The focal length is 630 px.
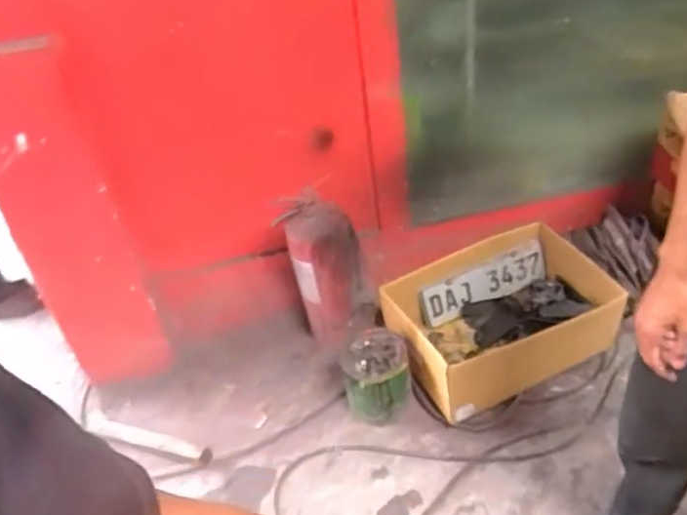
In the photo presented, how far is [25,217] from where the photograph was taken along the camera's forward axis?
1389 mm

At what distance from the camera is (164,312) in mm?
1604

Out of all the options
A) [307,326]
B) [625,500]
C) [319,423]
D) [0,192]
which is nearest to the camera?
[625,500]

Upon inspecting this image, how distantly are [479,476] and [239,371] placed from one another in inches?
25.40

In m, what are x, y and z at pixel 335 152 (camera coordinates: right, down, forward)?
(-0.016, -0.267, 1.594)

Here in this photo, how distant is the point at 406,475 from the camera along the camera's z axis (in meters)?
1.441

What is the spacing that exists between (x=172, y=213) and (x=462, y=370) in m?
0.767

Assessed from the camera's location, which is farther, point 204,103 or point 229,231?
point 229,231

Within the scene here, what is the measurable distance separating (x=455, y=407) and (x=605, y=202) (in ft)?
2.589

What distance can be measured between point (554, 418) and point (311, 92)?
97.8cm

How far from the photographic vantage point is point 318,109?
154.5 cm

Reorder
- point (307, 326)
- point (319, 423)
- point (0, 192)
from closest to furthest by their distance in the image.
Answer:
point (0, 192) → point (319, 423) → point (307, 326)

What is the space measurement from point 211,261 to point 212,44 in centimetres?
52.6

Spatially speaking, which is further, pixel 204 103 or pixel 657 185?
pixel 657 185

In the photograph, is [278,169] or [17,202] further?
[278,169]

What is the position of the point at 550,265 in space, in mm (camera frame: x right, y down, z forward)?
(569, 22, 1676)

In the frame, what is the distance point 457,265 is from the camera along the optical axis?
165.8 cm

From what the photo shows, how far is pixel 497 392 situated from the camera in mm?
1421

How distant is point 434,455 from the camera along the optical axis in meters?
1.460

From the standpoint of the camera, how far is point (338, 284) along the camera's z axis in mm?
1560

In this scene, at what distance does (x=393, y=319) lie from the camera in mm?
1517

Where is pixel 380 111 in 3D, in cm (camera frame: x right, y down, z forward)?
(9.3, -35.7, 152.3)

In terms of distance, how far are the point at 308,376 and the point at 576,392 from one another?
26.24 inches
